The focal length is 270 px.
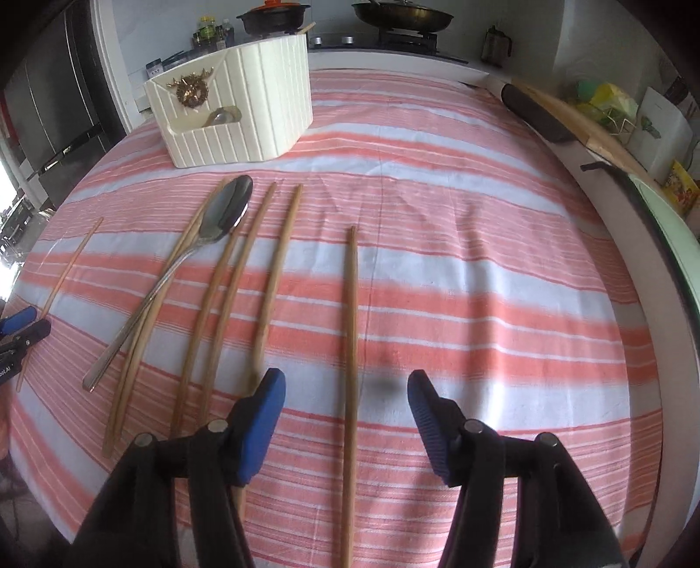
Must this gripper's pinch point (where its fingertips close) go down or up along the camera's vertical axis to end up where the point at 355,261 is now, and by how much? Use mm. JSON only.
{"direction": "up", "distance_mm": 62}

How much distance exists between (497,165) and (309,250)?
0.231 m

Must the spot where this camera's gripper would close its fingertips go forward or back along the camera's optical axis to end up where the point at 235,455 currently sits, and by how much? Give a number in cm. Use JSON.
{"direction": "back", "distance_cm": 6.4}

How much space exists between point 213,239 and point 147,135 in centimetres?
43.2

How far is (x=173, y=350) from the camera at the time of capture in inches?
5.45

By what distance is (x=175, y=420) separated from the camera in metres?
0.116

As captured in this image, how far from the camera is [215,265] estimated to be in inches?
6.67

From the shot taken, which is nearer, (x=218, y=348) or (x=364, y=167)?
(x=218, y=348)

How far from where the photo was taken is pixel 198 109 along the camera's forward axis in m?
0.179

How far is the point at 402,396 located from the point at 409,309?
0.050 meters

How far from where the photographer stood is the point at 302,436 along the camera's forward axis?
11.7 centimetres

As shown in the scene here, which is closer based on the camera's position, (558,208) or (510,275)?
(510,275)

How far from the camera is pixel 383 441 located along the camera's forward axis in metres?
0.115

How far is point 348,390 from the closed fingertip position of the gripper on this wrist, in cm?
0.8

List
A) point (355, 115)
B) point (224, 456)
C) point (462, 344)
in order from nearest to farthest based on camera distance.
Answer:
point (224, 456)
point (462, 344)
point (355, 115)

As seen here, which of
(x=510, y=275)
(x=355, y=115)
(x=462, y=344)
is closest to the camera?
(x=462, y=344)

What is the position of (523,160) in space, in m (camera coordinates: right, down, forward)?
(0.222, -0.177, 0.247)

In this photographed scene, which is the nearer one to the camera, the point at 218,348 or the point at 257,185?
the point at 218,348

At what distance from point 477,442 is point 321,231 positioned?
0.158 m

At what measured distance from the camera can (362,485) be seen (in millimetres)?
104

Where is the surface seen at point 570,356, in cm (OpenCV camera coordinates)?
(14.9, 3.6, 12.8)

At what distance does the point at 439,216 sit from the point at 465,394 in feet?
0.427

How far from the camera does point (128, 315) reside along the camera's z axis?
0.150 m

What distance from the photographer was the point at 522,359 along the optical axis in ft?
0.428

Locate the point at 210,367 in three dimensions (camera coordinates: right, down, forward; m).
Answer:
(-0.074, 0.036, 0.132)

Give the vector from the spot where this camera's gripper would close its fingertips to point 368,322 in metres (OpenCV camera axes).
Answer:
(0.011, -0.025, 0.018)

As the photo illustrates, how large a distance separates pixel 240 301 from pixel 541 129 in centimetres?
46.5
